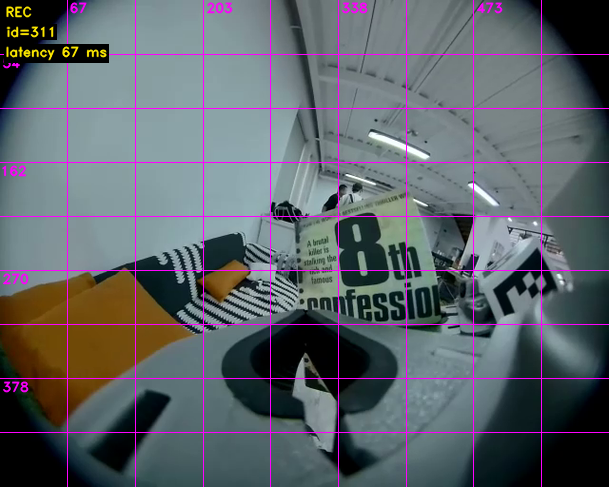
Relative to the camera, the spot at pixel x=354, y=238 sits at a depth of 0.17 m.
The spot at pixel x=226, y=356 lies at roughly 0.05 m from the camera.
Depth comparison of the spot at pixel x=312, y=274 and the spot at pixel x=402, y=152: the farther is the spot at pixel x=402, y=152.
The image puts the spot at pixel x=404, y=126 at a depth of 1.88 m.
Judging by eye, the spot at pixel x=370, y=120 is 2.09 m from the camera.
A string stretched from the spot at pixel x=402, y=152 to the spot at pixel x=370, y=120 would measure 1.30 m.
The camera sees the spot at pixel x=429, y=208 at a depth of 4.43 m.
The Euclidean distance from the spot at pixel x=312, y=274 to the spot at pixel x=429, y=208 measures 6.50 m.
